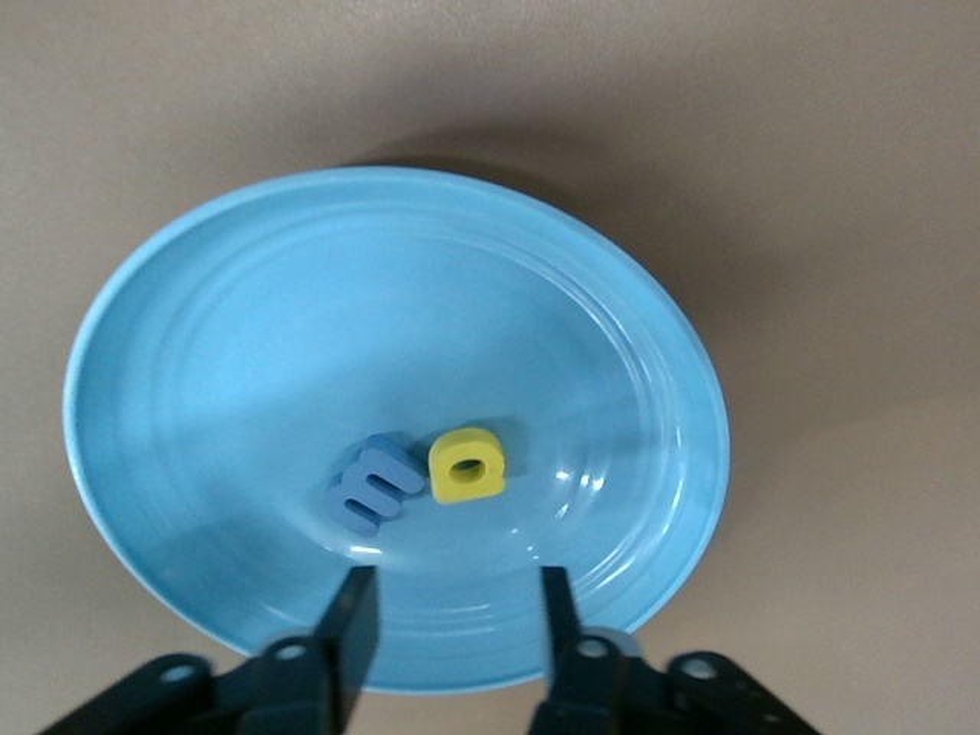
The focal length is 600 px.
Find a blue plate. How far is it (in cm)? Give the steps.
Position in the image: (186, 322)
Edge pixels: (77, 335), (717, 520)
Apparent size = √((717 - 77)² + (520 - 335)²) = 666 px
Real size ≈ 18.8 cm
Distance from the camera = focal length · real size / apparent size = 600 · 18.8 / 666 = 16.9 cm
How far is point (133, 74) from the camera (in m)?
0.148
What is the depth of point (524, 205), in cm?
14.3
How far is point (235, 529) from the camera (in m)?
0.208
